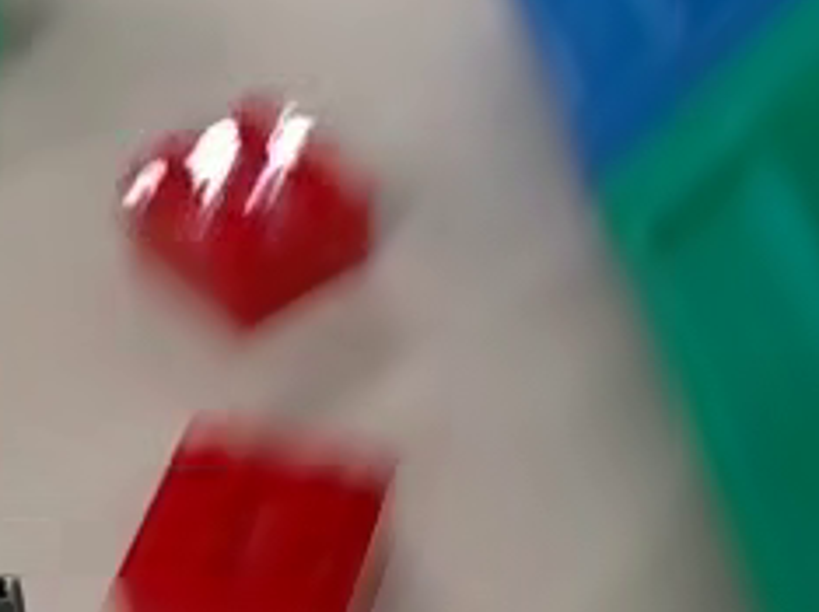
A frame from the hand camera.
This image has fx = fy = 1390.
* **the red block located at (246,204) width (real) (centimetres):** 3.6
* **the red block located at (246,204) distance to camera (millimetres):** 237
